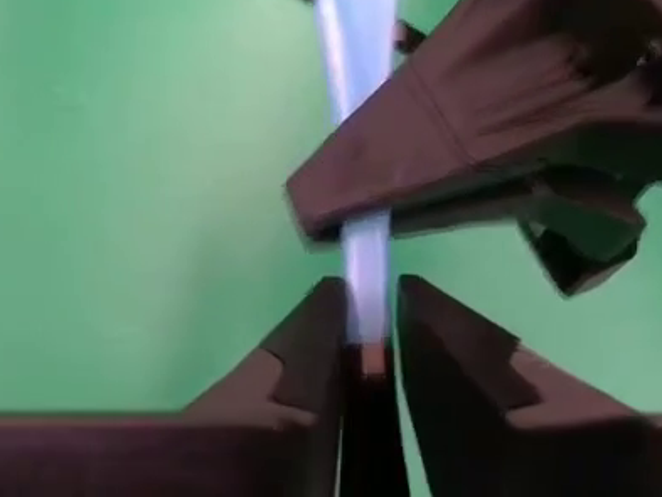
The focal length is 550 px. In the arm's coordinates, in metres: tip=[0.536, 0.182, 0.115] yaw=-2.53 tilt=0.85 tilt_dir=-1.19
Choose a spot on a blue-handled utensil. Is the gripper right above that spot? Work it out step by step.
Blue-handled utensil: pixel (366, 265)
Where the gripper would land: (367, 289)
Offset right in the image ≈ -0.003 m
Offset up in the image ≈ 0.002 m
Image right, in the arm's axes = (cos(yaw), sin(yaw)) = (cos(-2.53), sin(-2.53)) = (-0.819, -0.574)
Image up, in the arm's axes = (-sin(yaw), cos(yaw)) = (0.574, -0.819)
Move = offset right × image right + offset up × image up = -0.003 × (-0.819, -0.574) + 0.002 × (0.574, -0.819) = (0.004, 0.000) m
New position = tip + move = (0.536, 0.182) + (0.004, 0.000) = (0.540, 0.182) m
Distance to move = √(0.004² + 0.000²) = 0.004 m
Lined up (within 0.02 m)? 0.004 < 0.02, so yes
